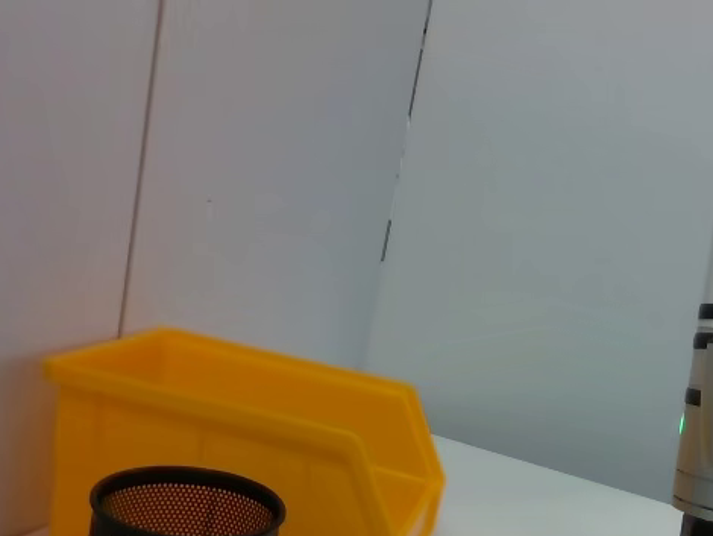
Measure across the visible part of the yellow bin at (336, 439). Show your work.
True size ≈ 23.6 cm
Opposite edges: (56, 432), (434, 521)
Apparent size = √((434 − 56)² + (521 − 432)²) = 388 px
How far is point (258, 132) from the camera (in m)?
0.69
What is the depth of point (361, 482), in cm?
49.0
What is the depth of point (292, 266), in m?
0.79
